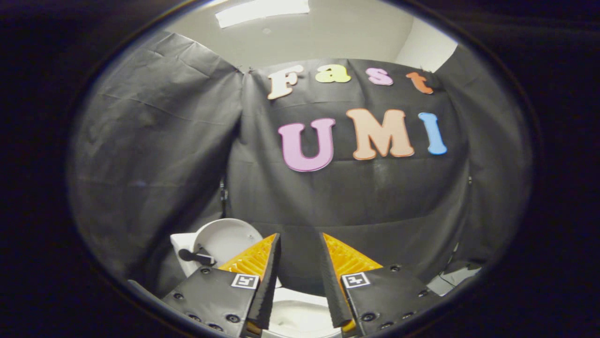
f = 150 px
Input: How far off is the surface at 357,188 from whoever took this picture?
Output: 691 mm.
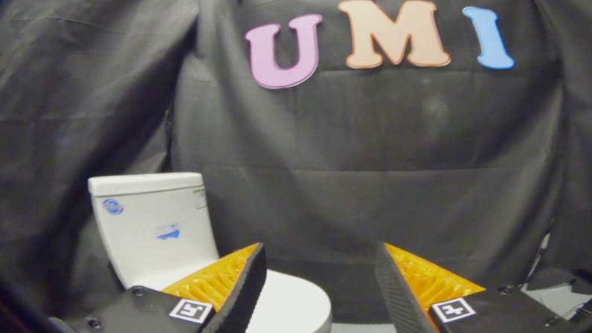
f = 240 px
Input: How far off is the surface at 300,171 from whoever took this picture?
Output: 788 mm.
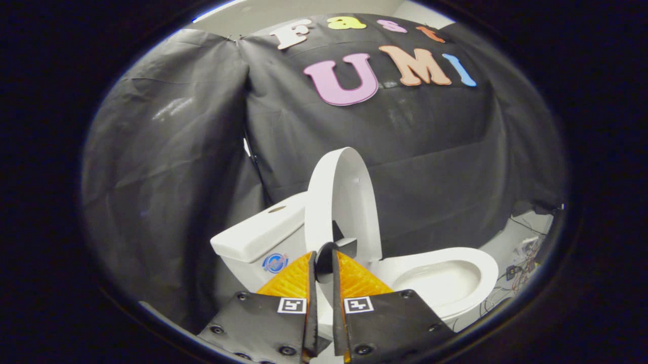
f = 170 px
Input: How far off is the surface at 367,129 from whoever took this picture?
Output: 615 mm.
